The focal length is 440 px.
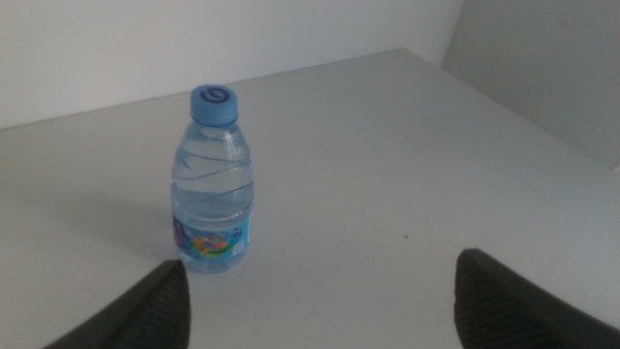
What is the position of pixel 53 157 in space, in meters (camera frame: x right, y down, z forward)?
(-0.274, -0.018, 0.471)

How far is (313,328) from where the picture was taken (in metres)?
0.36

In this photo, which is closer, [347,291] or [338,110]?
[347,291]

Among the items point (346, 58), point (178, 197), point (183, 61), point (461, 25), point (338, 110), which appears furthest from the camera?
point (461, 25)

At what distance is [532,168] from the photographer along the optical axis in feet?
1.93

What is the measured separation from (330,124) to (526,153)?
27.6 centimetres

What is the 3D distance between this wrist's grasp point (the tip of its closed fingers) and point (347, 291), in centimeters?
28.4

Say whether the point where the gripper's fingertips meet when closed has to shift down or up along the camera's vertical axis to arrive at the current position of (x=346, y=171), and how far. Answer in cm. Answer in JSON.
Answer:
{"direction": "up", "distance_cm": 3.5}

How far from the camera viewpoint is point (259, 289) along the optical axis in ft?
1.25

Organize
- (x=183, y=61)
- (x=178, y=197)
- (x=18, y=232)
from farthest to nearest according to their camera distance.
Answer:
(x=183, y=61) → (x=18, y=232) → (x=178, y=197)

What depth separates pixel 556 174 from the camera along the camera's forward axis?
58.8 centimetres

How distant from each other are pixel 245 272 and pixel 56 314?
0.486ft

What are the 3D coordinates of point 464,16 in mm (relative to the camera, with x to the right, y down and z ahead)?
(311, -319, 891)

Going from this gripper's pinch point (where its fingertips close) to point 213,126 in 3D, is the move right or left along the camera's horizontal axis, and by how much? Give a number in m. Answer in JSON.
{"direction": "left", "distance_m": 0.070}

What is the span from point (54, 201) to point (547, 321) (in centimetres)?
44.9

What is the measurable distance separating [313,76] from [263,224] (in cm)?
33.7

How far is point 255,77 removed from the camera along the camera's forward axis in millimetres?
656

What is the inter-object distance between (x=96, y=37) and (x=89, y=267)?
0.856 feet

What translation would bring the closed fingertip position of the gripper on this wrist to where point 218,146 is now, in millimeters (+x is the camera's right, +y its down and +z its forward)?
(-69, -51, 190)

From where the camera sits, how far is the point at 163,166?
487 mm

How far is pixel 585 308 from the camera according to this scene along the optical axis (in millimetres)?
417

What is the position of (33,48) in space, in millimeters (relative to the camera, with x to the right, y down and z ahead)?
(-286, -130, 455)

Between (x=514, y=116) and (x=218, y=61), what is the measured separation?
0.46 meters

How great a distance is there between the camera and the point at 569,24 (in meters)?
0.74

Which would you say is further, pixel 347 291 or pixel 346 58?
pixel 346 58

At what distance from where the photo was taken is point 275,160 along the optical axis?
52.3cm

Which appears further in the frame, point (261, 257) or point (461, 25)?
point (461, 25)
